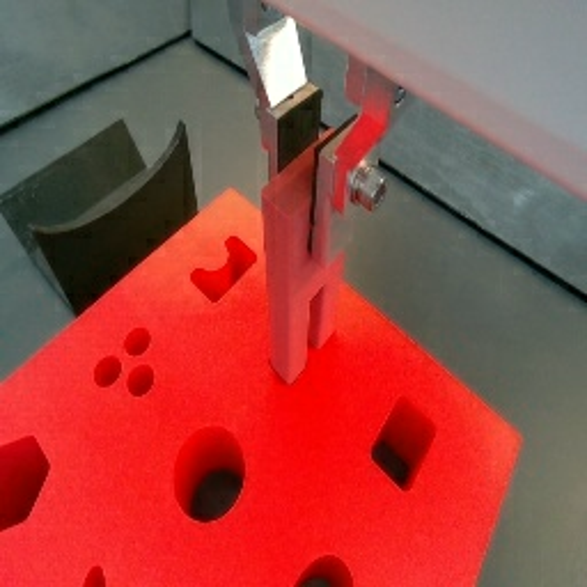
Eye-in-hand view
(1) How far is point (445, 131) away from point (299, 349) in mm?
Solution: About 262mm apart.
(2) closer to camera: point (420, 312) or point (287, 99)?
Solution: It looks like point (287, 99) is nearer.
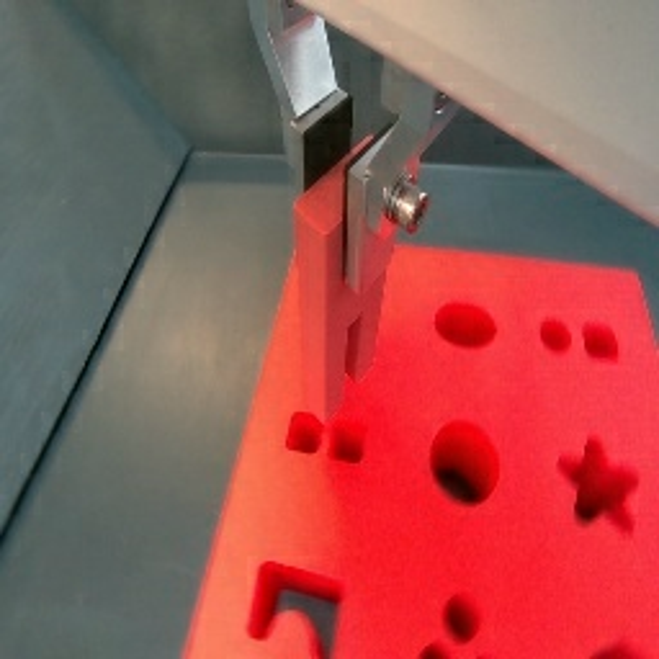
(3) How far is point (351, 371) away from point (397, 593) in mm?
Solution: About 81mm apart.
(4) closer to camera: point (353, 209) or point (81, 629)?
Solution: It looks like point (353, 209) is nearer.
